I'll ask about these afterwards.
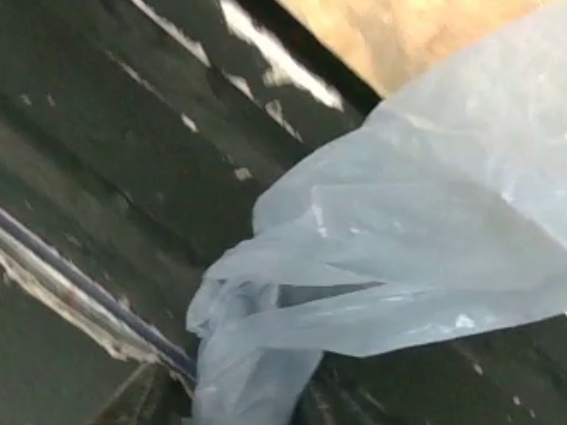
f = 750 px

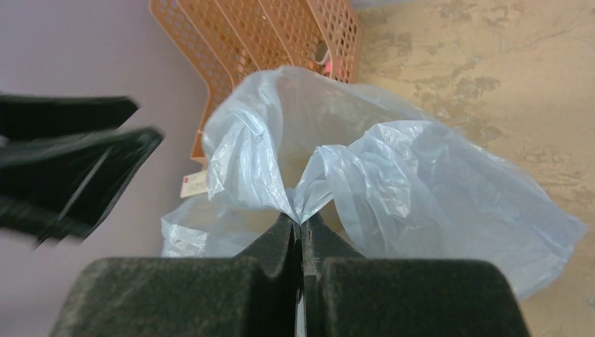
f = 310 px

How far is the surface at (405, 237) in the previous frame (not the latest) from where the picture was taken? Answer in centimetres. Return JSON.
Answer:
{"answer_cm": 12.7}
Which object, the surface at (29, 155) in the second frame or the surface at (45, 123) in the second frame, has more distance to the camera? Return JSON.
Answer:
{"answer": "surface at (45, 123) in the second frame"}
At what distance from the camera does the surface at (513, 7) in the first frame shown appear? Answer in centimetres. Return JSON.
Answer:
{"answer_cm": 12.0}
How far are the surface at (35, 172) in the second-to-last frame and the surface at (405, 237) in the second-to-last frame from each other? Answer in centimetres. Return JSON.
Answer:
{"answer_cm": 6.8}
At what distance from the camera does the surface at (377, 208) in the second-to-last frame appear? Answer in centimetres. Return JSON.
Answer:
{"answer_cm": 12.6}
